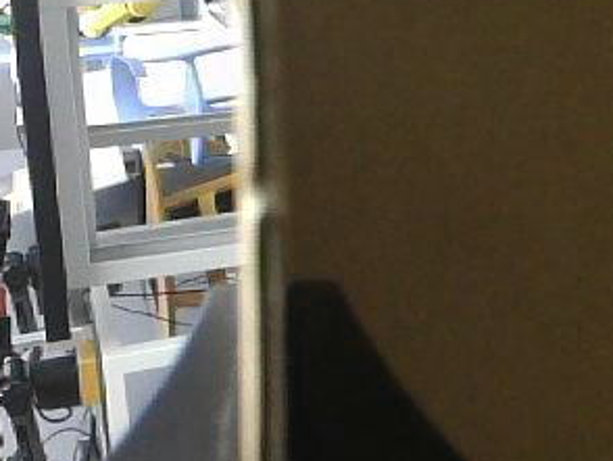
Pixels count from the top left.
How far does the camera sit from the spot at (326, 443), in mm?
Around 86mm.

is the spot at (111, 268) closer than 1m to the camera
no

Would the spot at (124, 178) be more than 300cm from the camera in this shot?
yes

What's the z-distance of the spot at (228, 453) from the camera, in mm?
Maybe 84mm.

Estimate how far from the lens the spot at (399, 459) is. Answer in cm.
Around 8.3cm.

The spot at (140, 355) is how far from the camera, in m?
It's 2.300m away.

